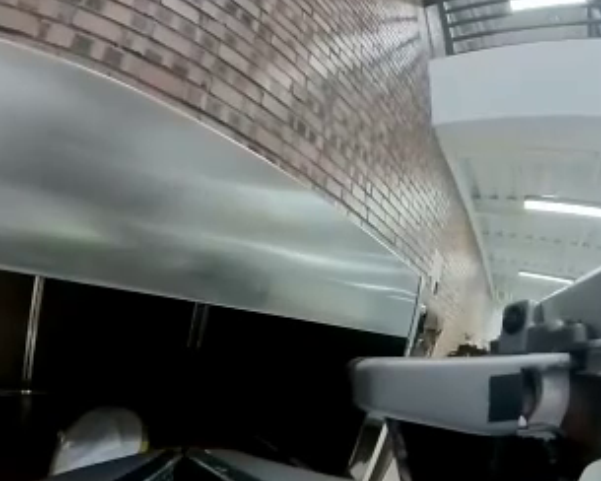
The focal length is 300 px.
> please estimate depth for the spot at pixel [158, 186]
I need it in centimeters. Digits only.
10.9
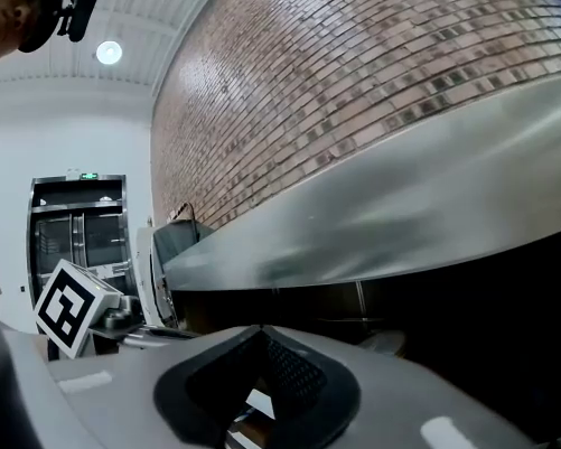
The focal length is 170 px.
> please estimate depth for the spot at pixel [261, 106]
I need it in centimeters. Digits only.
85.1
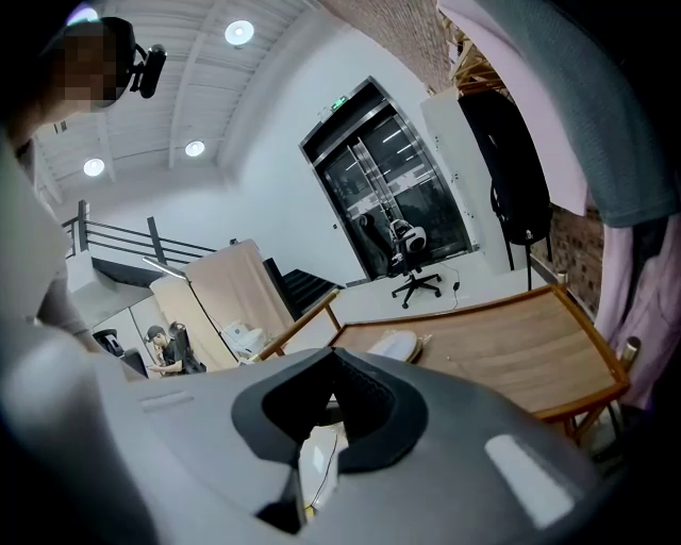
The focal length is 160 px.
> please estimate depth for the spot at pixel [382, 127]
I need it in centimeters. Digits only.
208.9
